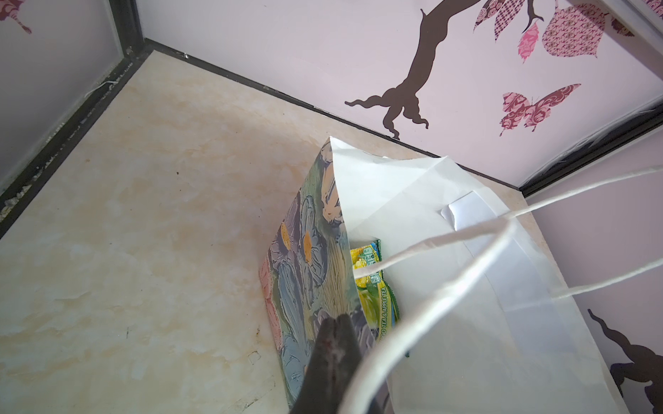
1. In this photo, does the spot at pixel (134, 341) lie less than 40cm from the point the shot was taken from?
yes
2. Guess how far the spot at pixel (218, 337) is from the lens. In centimetres, please. Reply in plain English.
The range from the camera to the spot at pixel (218, 337) is 30.2cm.
3. What distance separates the spot at pixel (161, 67) from the camera in centimetres? Reply in plain English.
In this image, the depth of the spot at pixel (161, 67) is roughly 44.7cm.
4. i need the depth for the spot at pixel (311, 358)
In centimetres, please. Reply in plain English.
The camera is separated from the spot at pixel (311, 358) by 7.4cm.
5. Tell me how far into the scene the spot at pixel (190, 272) sits, measured from the camera. In centimetres, please. Reply in plain English.
The camera depth at the spot at pixel (190, 272) is 32.0cm.
6. If you measured from the camera, would the spot at pixel (288, 197) or the spot at pixel (165, 360) be closer? Reply in plain English.
Of the spot at pixel (288, 197) and the spot at pixel (165, 360), the camera is closer to the spot at pixel (165, 360).
7. distance the spot at pixel (165, 360) and the spot at pixel (134, 341)
In centimetres, please. Reply in plain English.
Between the spot at pixel (165, 360) and the spot at pixel (134, 341), the distance is 3.9cm.
